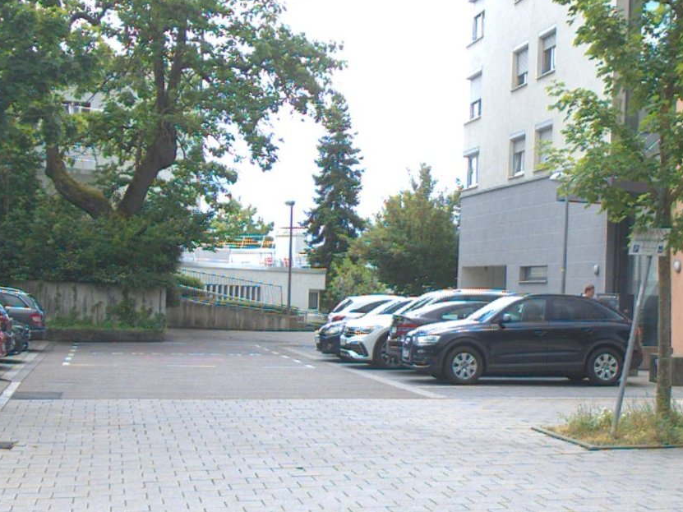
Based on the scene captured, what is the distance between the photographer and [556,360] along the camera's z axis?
23.5 metres

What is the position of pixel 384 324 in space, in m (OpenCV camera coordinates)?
(0.90, 1.38, 27.91)

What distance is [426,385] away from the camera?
74.9 ft

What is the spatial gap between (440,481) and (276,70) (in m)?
30.9

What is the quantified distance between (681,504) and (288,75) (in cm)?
3460

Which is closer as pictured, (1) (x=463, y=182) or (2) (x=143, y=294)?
(2) (x=143, y=294)

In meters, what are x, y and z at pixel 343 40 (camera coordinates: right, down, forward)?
(0.07, -6.54, 42.77)

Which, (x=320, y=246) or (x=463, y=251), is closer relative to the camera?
(x=463, y=251)

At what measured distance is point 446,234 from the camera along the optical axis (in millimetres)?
52773

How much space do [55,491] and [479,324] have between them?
13.1 metres

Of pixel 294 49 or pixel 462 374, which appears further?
pixel 294 49

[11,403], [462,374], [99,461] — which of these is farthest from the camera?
[462,374]

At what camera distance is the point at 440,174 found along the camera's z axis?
5354 centimetres

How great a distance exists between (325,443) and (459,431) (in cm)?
169

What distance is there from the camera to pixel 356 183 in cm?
7096

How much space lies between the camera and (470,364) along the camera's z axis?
23.4 meters

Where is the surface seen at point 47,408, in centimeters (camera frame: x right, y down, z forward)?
(-400, 197, 1797)

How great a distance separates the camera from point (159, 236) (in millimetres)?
39315

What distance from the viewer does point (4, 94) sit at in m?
17.5

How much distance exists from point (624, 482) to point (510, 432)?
12.4 ft

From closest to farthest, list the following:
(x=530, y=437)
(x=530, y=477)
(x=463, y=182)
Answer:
(x=530, y=477) → (x=530, y=437) → (x=463, y=182)

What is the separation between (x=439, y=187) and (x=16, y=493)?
43466mm

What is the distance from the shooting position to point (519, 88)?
42926mm
